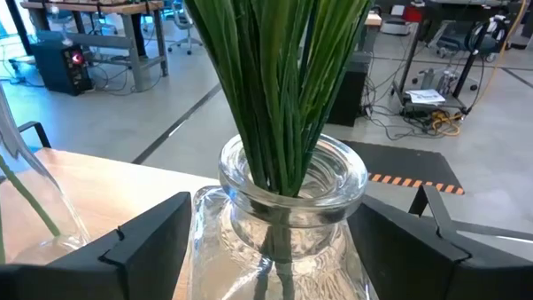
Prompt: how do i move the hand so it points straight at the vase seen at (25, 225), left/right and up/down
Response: left by 5.7 inches, then down by 1.7 inches

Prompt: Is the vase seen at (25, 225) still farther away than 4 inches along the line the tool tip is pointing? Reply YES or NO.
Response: NO

